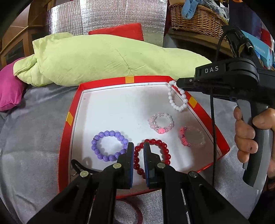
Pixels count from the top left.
[request] Between the red cushion seen at (120, 31) and pixel (154, 130), which is further from where the shot was taken?
[reply] the red cushion seen at (120, 31)
[request] At what distance from the camera does the light green duvet seen at (103, 57) appear?
[reply] 24.8 cm
[request] From where this photo was taken, how far away is pixel (72, 127)?
[reply] 17.4 cm
